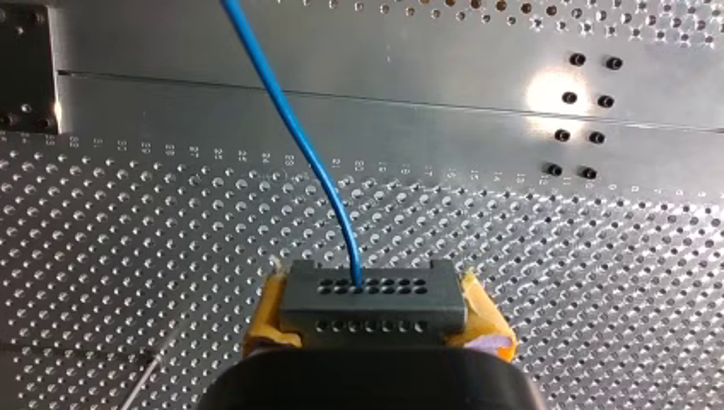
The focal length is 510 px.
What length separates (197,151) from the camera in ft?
1.425

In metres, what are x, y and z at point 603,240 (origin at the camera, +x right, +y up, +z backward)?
(0.214, -0.018, -0.462)

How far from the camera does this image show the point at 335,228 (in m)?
0.456

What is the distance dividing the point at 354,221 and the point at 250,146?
0.110m

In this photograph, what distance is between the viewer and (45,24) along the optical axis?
0.398 metres

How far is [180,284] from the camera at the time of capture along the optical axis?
1.546 feet

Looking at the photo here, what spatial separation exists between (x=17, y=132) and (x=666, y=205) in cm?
55.7

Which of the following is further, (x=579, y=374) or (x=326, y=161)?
(x=579, y=374)

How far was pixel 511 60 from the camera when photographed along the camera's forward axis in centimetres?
41.4

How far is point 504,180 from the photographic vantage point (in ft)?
1.457

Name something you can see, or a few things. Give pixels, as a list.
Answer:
- blue cable (292, 128)

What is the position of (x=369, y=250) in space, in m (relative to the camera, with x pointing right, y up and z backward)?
(0.005, -0.028, -0.462)

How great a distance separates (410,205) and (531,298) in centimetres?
14.6

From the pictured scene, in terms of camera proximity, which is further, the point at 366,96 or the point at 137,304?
the point at 137,304

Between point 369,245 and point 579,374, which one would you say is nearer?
point 369,245

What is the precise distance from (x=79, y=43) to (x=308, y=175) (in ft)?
0.676

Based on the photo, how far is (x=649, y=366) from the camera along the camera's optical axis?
0.503 metres

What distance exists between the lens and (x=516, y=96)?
0.423 m
